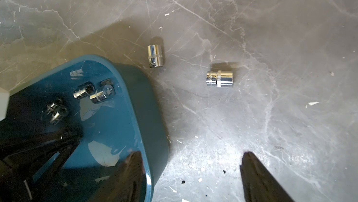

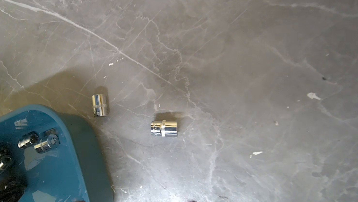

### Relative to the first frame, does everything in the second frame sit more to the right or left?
left

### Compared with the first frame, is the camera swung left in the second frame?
no

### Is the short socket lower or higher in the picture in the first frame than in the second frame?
higher

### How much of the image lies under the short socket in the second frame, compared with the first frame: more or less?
less

